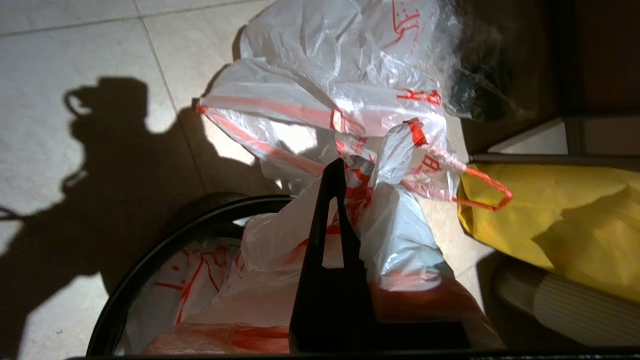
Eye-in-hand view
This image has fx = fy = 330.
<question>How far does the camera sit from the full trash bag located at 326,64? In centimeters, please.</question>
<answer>Roughly 34.6 cm.</answer>
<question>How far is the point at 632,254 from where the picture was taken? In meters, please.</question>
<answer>That's 0.448 m.</answer>
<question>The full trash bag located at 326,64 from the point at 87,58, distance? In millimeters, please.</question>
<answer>I get 323 mm.</answer>
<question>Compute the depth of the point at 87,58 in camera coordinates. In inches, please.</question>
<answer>That's 16.9 in.</answer>
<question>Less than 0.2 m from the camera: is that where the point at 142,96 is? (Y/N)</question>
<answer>N</answer>
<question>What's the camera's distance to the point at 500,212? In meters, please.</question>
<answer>The point at 500,212 sits about 0.578 m away.</answer>
